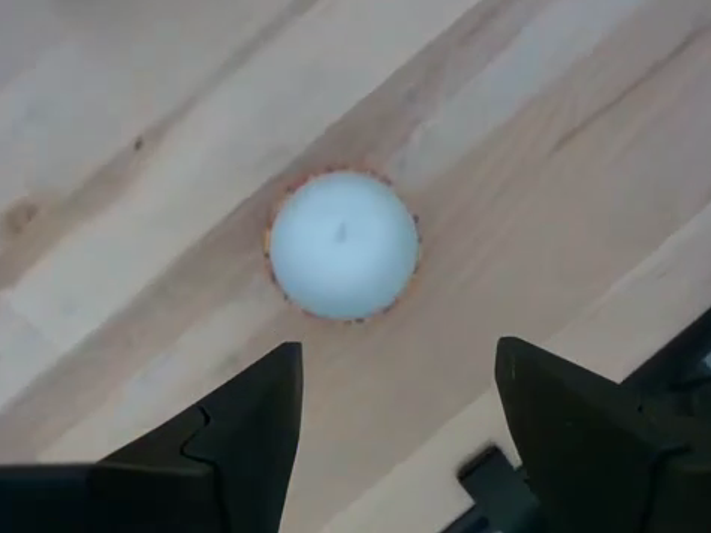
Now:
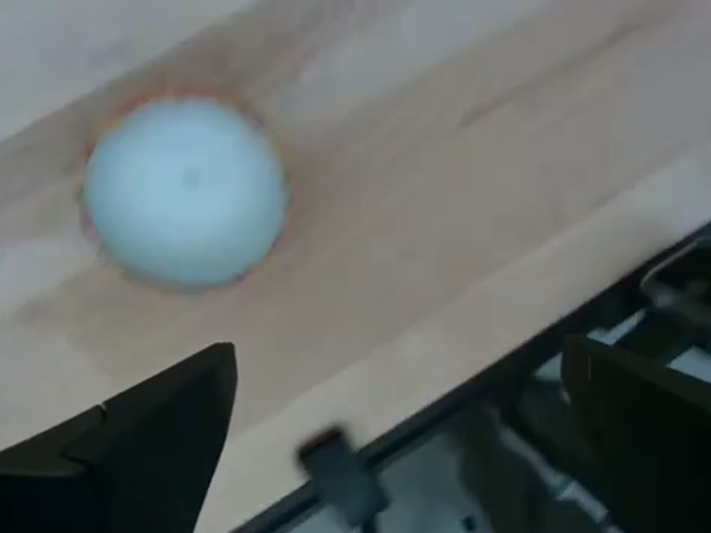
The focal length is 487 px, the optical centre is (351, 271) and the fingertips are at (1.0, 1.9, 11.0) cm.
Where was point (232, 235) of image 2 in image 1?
[378, 275]
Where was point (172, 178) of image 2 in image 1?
[327, 237]
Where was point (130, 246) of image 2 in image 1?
[304, 293]
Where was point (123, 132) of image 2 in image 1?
[291, 207]
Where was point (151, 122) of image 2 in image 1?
[310, 195]
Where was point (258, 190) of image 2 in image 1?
[393, 235]
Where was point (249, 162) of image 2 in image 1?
[383, 214]
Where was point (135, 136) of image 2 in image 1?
[299, 209]
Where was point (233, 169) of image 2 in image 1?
[373, 220]
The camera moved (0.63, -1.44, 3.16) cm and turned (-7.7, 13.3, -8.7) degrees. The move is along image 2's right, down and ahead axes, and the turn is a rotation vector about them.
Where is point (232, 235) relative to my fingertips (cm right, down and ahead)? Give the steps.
Match in image 1: (378, 275)
Lens distortion: small
Corrected for the turn = (378, 275) rotated by (7.7, -13.3, 8.7) degrees = (268, 204)
Parallax in x = 268 - 232 = 36 px
Pixels from centre = 268 - 351 = -83 px
Depth = (focal length * move right - pixels from centre * move ahead) / parallax = (487 * 0.63 - (-83) * 3.16) / 36 = (306.81 - (-262.28)) / 36 = 569.09 / 36 = 15.8 cm
Right of the camera = (x - centre x) * depth / focal length = (232 - 351) * 15.8 / 487 = -3.9 cm
Down from the camera = (y - centre y) * depth / focal length = (235 - 271) * 15.8 / 487 = -1.2 cm
Offset = (right, down, depth) - fingertips = (-3.9, -1.2, 15.8) - (1.0, 1.9, 11.0) = (-4.9, -3.1, 4.8) cm
Between the fingers? no
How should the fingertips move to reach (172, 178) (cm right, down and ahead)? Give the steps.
Match in image 1: (327, 237)
Lens distortion: small
Corrected for the turn = (327, 237) rotated by (7.7, -13.3, 8.7) degrees = (220, 155)
Parallax in x = 220 - 172 = 48 px
Pixels from centre = 220 - 351 = -131 px
Depth = (focal length * move right - pixels from centre * move ahead) / parallax = (487 * 0.63 - (-131) * 3.16) / 48 = (306.81 - (-413.96)) / 48 = 720.77 / 48 = 15.0 cm
Right of the camera = (x - centre x) * depth / focal length = (172 - 351) * 15.0 / 487 = -5.5 cm
Down from the camera = (y - centre y) * depth / focal length = (178 - 271) * 15.0 / 487 = -2.9 cm
Offset = (right, down, depth) - fingertips = (-5.5, -2.9, 15.0) - (1.0, 1.9, 11.0) = (-6.5, -4.8, 4.0) cm
Between the fingers? no
